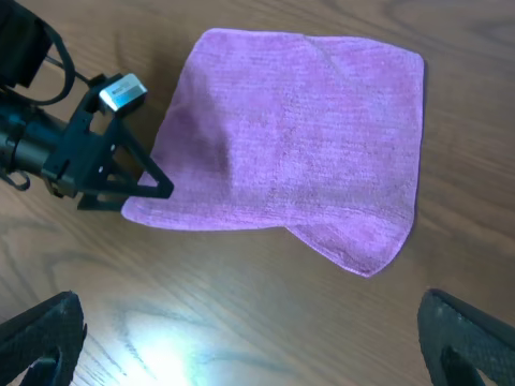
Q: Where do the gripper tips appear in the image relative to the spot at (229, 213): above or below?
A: Below.
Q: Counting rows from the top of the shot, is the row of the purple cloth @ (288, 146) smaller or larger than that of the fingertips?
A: Smaller.
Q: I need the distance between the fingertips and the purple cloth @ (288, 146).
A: 31.3 cm.
